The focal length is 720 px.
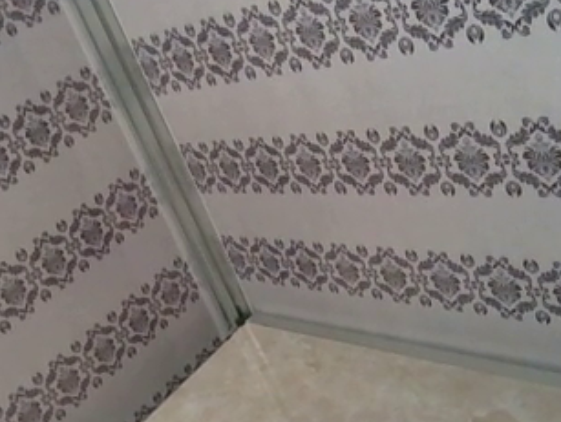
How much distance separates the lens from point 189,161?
890 mm

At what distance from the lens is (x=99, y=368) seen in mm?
848

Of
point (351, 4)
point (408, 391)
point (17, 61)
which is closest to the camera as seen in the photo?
point (351, 4)

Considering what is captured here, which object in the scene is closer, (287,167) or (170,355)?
(287,167)

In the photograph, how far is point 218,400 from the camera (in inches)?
31.55

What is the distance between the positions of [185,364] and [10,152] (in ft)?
1.214

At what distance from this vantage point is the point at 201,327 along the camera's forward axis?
96.7 cm

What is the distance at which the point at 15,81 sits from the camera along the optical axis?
0.761 meters

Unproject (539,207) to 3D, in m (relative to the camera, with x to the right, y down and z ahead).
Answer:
(0.208, -0.001, 0.622)

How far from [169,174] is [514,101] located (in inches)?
17.39

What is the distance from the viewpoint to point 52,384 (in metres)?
0.802

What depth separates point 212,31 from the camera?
0.741m

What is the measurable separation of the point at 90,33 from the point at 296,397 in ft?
1.530

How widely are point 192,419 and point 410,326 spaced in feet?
0.851

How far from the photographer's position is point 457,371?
0.718 m

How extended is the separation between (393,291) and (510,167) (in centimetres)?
21.5

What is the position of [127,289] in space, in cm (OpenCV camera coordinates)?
(-19.1, 9.7, 87.5)

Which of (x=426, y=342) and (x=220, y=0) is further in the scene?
(x=426, y=342)

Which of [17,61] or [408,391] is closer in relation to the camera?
[408,391]

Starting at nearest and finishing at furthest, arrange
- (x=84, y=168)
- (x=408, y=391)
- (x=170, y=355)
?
(x=408, y=391), (x=84, y=168), (x=170, y=355)

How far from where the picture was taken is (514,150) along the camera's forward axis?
1.995 ft

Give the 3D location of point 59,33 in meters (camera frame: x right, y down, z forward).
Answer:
(-0.249, -0.200, 0.798)

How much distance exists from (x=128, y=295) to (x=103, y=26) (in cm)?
32.1
